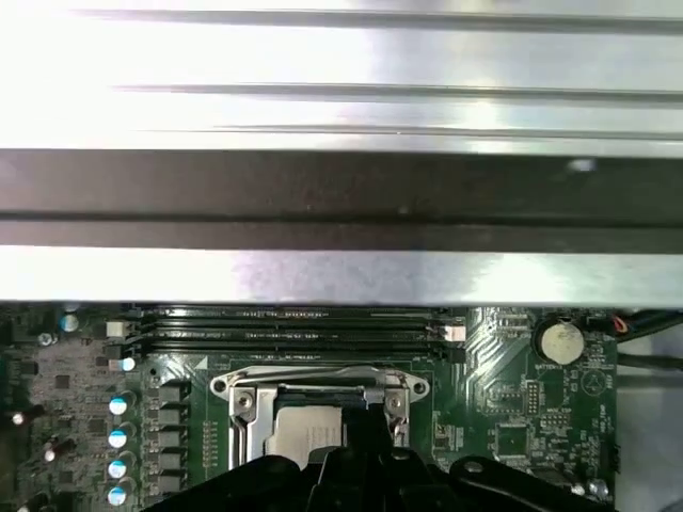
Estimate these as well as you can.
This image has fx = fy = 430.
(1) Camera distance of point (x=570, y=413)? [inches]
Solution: 7.9 in.
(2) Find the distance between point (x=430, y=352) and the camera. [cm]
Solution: 19.9 cm, roughly.
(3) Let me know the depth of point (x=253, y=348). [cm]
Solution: 19.8 cm.
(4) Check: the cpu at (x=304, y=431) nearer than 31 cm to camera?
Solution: Yes.
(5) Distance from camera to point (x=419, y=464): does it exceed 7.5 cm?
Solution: Yes.
